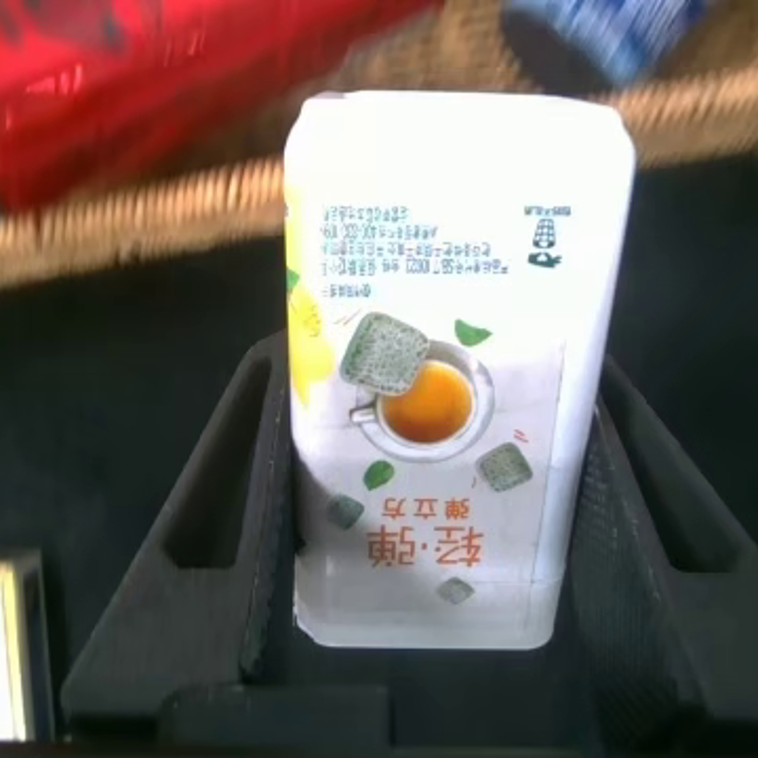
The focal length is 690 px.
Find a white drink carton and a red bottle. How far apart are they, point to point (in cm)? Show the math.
White drink carton: pixel (457, 190), depth ≈ 9.2 cm
Red bottle: pixel (62, 91), depth ≈ 15.0 cm
Gap across the image ≈ 8.9 cm
Depth gap = 15.0 − 9.2 = 5.8 cm
Straight-line distance = √(gap across the image² + depth gap²) = √(8.9² + 5.8²) = 10.6 cm
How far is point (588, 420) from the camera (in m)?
0.107
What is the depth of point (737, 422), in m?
0.235
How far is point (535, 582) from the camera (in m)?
0.116
